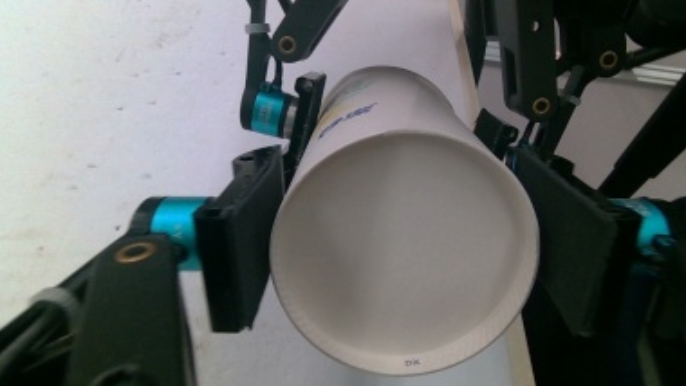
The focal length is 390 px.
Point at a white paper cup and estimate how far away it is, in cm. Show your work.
Position in the image: (403, 251)
Edge pixels: (294, 180), (530, 284)
Size in the image = sqrt((530 - 294)^2 + (284 - 180)^2) = 258 px
True size: about 5.1 cm
Depth = focal length * true size / size in the image = 390 * 5.1 / 258 = 7.7 cm
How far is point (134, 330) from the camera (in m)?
0.051
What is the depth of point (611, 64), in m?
0.119
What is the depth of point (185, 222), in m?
0.077
